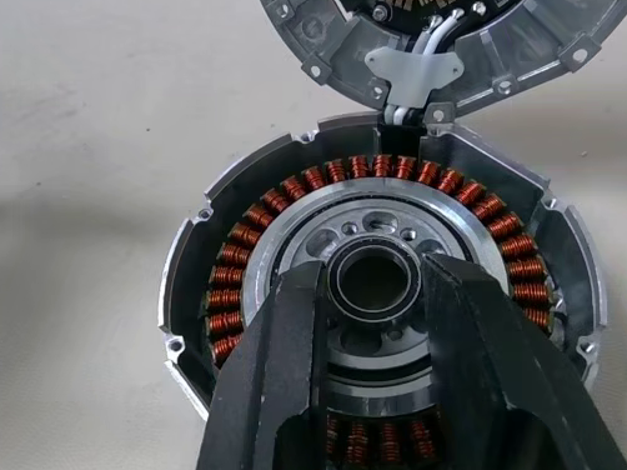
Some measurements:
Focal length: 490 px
Is point (3, 260) at a shallower depth than point (598, 23)?
[A] No
[B] Yes
=> [A]
Is point (88, 58) at a shallower depth than the motor housing near (235, 285)?
[A] Yes
[B] No
=> [B]
Is point (199, 146) at a shallower depth than point (165, 448)?
[A] No
[B] Yes
=> [A]
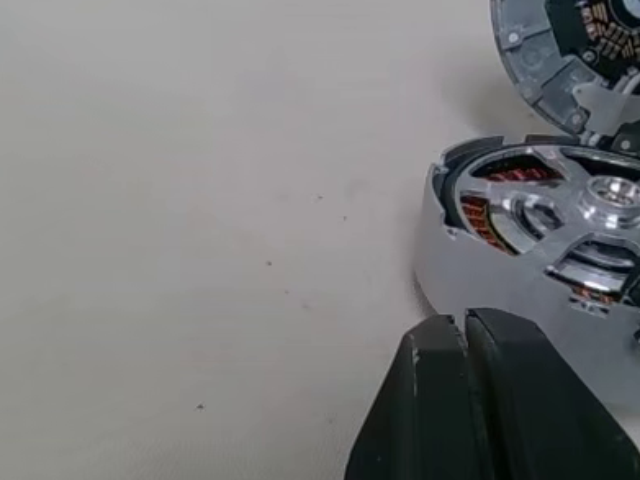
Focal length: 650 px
Is point (455, 249) at a shallower depth than point (575, 15)?
[A] No
[B] Yes
=> [B]
Is point (619, 64) at a shallower depth than point (630, 395)?
[A] No
[B] Yes
=> [A]
Is point (419, 336) at a shallower depth than the spoked rotor near (588, 212)?
[A] No
[B] Yes
=> [B]
